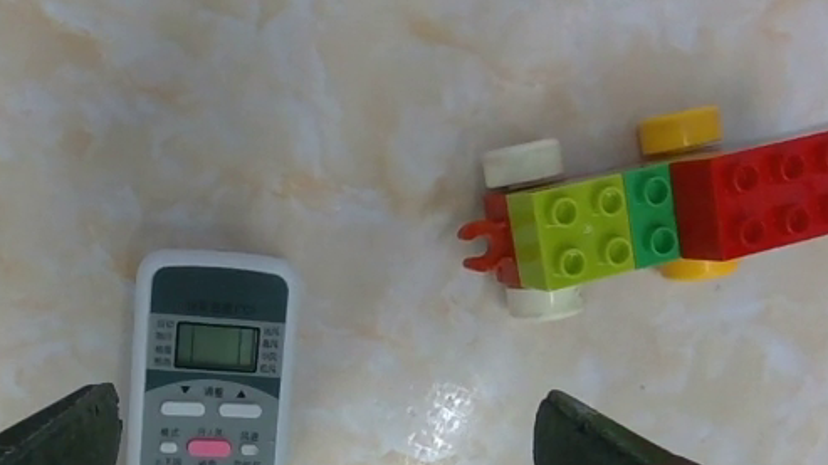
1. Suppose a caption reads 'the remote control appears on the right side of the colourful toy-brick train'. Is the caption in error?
yes
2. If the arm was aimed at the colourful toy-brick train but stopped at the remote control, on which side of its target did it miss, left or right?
left
